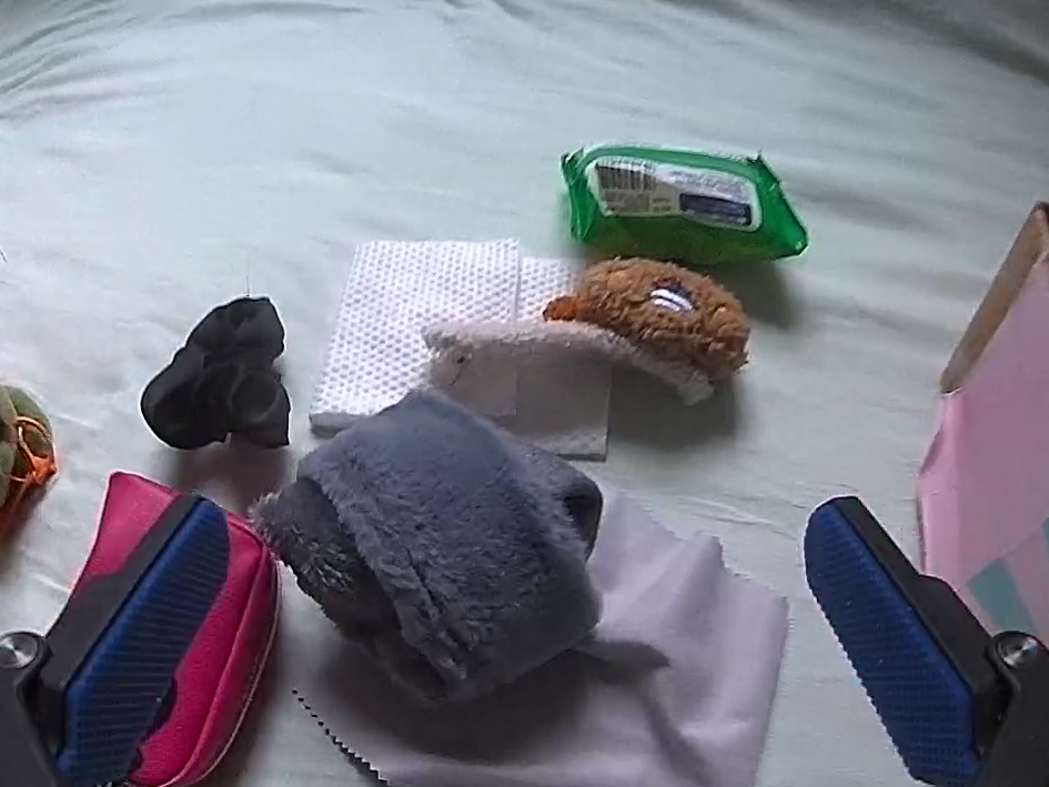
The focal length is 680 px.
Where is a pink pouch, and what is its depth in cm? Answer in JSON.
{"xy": [219, 675], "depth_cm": 15.9}
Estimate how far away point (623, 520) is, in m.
0.21
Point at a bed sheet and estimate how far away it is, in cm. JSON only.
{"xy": [27, 173], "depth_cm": 37.2}
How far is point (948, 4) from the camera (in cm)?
40.6
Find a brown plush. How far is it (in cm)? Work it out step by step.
Pixel: (675, 314)
Opposite edges: (578, 280), (747, 342)
Apparent size = √((747 - 578)² + (342 - 280)²) = 180 px
True size ≈ 6.3 cm
Distance = focal length · true size / apparent size = 680 · 6.3 / 180 = 23.8 cm
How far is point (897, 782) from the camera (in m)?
0.14
